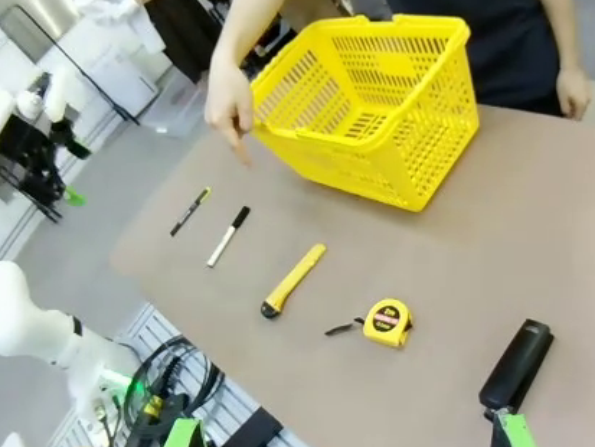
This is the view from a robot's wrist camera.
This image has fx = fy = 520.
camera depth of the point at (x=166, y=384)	105 centimetres
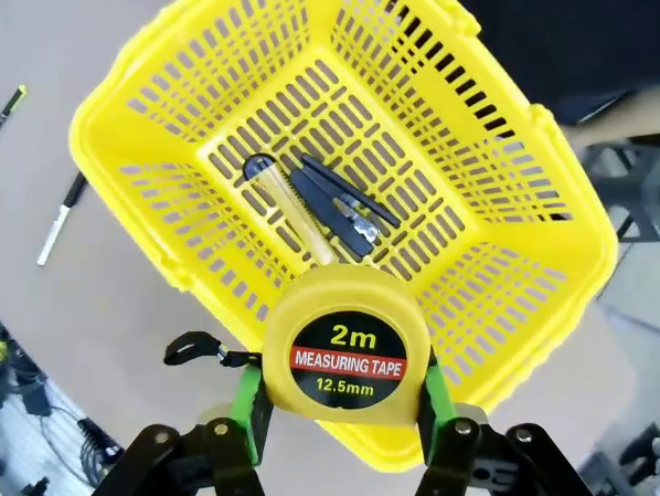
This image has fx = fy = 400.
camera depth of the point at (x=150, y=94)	26 centimetres
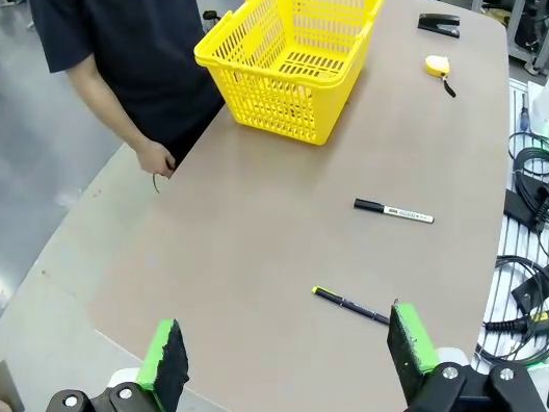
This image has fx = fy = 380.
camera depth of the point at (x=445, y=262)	56 centimetres
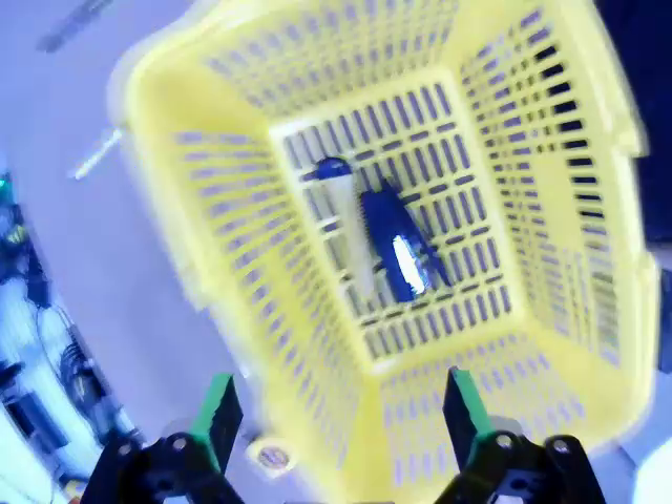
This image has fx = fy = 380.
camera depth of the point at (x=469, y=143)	34 centimetres
